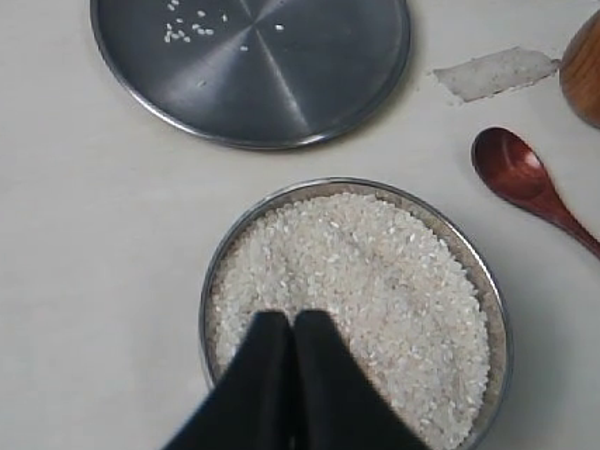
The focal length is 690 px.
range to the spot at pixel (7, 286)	34.5 centimeters.
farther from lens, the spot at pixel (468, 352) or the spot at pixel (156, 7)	The spot at pixel (156, 7).
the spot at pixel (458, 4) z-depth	48.5 centimeters.
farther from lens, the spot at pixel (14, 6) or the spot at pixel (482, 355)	The spot at pixel (14, 6).
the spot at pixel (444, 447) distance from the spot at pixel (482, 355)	4.6 centimeters.
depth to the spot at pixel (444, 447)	29.7 centimeters.
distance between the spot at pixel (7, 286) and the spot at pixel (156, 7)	19.4 centimeters.
